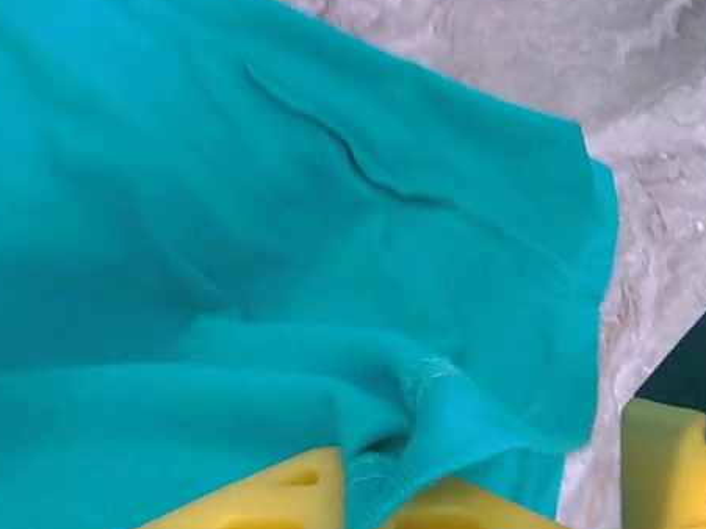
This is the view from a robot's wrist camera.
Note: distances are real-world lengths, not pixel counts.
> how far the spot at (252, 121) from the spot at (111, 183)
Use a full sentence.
The vector from the spot at (252, 121) to the spot at (111, 183) has a length of 0.059 m.
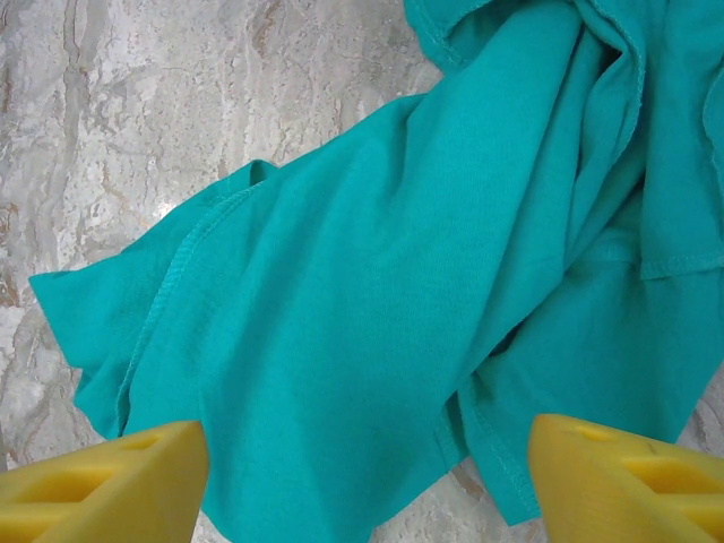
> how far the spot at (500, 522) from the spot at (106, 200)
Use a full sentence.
The vector from the spot at (500, 522) to the spot at (106, 200) has a length of 0.233 m.
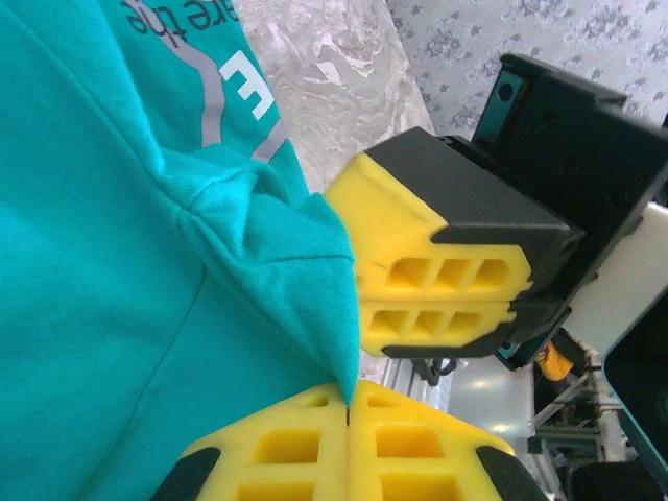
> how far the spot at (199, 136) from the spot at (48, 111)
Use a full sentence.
The vector from the spot at (199, 136) to the spot at (48, 111) has a length of 0.066 m.
